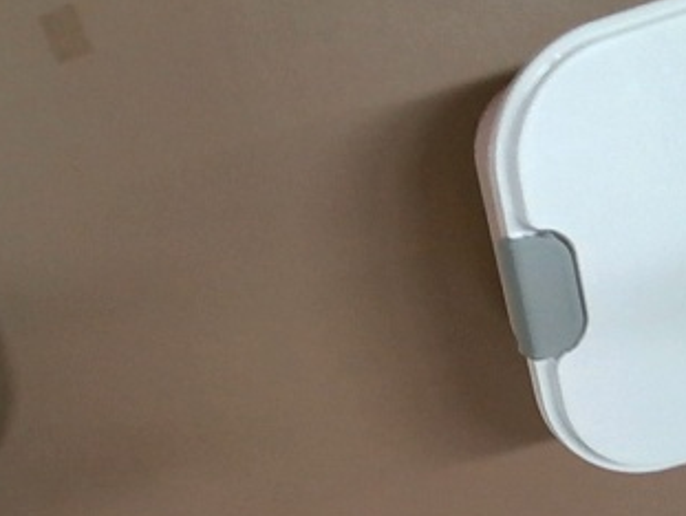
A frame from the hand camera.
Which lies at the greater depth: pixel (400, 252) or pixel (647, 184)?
pixel (400, 252)
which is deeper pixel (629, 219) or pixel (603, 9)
pixel (603, 9)
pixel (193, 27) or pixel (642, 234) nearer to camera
pixel (642, 234)
